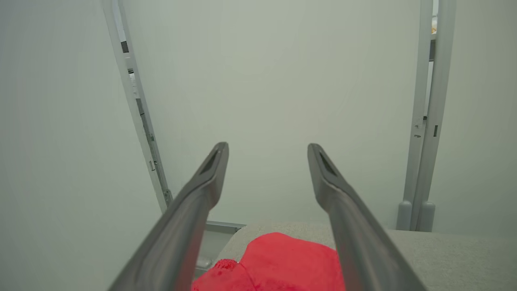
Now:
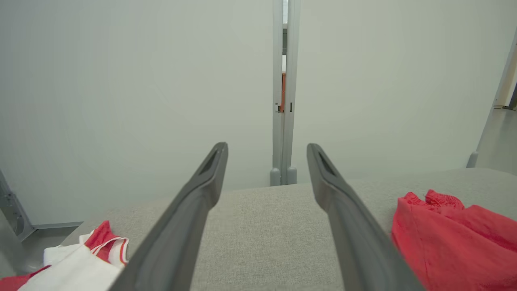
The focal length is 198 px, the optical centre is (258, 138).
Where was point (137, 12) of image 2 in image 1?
[274, 45]
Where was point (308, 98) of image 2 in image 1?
[462, 120]
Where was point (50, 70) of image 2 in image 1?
[203, 99]
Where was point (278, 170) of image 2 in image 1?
[409, 204]
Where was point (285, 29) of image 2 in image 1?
[433, 40]
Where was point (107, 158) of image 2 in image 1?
[237, 171]
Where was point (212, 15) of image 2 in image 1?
[345, 37]
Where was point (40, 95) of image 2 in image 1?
[194, 118]
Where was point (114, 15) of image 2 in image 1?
[254, 50]
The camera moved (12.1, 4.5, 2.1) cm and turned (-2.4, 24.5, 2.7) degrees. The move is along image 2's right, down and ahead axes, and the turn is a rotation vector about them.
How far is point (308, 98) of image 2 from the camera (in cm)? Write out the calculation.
Same point in image 1: (462, 120)
Lens distortion: too large to triangulate
Depth ≈ 70.1 cm
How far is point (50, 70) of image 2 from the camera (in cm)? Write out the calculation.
Same point in image 1: (203, 99)
Lens distortion: too large to triangulate
Depth ≈ 55.9 cm
